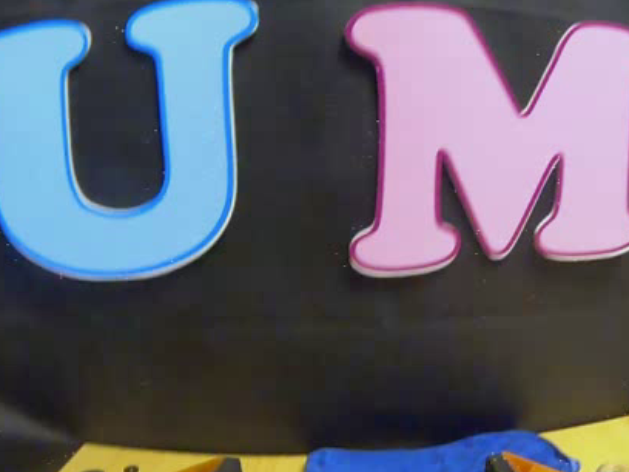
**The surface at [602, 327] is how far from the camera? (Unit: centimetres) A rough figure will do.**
52 centimetres.

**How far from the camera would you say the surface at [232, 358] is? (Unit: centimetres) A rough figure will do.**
54 centimetres.

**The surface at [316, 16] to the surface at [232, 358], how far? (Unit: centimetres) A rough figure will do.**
42 centimetres.

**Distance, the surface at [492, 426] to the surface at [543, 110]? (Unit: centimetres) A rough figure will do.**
47 centimetres.

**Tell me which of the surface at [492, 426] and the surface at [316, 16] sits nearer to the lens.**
The surface at [316, 16].

